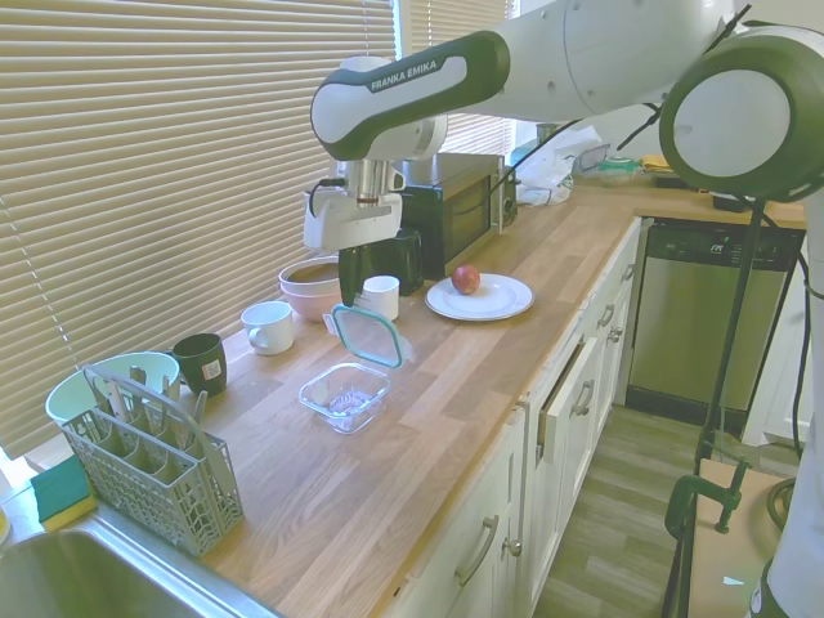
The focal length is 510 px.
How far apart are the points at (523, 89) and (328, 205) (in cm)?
30.4
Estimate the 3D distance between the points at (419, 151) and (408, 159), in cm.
1.8
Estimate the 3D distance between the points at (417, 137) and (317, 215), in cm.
16.7
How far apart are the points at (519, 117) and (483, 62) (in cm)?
7.2
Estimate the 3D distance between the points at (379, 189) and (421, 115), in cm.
21.8
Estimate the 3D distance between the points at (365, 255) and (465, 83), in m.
0.361
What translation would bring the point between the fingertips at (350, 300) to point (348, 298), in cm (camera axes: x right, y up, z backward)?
-0.3, 0.4, 1.0
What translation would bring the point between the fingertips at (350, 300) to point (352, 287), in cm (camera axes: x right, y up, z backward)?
0.5, 1.9, 2.4
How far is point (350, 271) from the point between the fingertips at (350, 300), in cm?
5.8
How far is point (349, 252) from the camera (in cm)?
75.2
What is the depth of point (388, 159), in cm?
62.8
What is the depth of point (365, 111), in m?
0.542
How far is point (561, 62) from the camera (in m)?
0.443
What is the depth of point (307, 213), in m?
0.682
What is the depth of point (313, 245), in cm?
68.5
